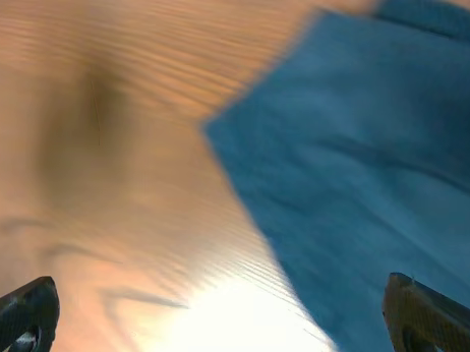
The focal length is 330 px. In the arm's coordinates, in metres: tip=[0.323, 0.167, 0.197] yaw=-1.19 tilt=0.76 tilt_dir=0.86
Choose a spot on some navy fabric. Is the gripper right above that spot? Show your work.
Navy fabric: pixel (379, 145)
Spot straight below the gripper: (318, 274)
Error right in the picture ≈ 0.057 m
Error up in the picture ≈ 0.105 m
Picture right, in the arm's axes = (cos(yaw), sin(yaw)) = (cos(-1.19), sin(-1.19)) = (0.372, -0.928)
Picture up, in the arm's axes = (-sin(yaw), cos(yaw)) = (0.928, 0.372)
Move = error right × picture right + error up × picture up = 0.057 × (0.372, -0.928) + 0.105 × (0.928, 0.372) = (0.119, -0.014) m
Target = tip + move = (0.323, 0.167) + (0.119, -0.014) = (0.442, 0.153) m
Distance to move = √(0.119² + (-0.014)²) = 0.120 m
Lined up (within 0.02 m)? 0.120 ≥ 0.02, so no
